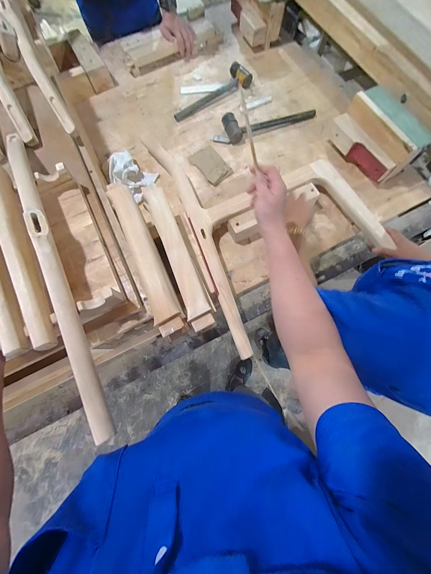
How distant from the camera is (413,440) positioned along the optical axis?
1199 mm

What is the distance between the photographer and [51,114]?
2.017 ft

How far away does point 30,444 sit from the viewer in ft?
3.873

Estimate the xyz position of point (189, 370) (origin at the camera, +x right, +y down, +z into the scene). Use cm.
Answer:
(-15.4, 50.1, 129.9)

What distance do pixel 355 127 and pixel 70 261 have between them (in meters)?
0.877

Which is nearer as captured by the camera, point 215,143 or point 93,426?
point 93,426

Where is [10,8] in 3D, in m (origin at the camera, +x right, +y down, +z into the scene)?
(-0.542, -0.737, 0.576)

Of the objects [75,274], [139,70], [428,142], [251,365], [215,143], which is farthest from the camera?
[251,365]

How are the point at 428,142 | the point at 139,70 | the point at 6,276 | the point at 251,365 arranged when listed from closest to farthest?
1. the point at 6,276
2. the point at 428,142
3. the point at 139,70
4. the point at 251,365

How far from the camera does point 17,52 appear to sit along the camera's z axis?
0.578 meters

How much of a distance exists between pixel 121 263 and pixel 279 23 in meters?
1.075

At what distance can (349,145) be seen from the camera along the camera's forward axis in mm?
680

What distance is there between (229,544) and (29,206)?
592 mm

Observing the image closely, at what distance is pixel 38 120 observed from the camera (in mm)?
619

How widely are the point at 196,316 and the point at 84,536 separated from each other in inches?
13.39

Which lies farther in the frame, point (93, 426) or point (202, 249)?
point (202, 249)

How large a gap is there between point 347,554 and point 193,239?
0.571 m

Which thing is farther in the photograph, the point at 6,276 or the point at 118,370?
the point at 118,370

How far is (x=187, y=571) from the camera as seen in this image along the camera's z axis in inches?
5.86

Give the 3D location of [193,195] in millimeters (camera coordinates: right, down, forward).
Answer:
(-67, -274, 651)

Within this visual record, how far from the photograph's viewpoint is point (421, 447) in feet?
3.871

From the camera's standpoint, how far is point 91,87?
83.6 centimetres

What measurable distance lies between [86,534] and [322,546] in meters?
0.183
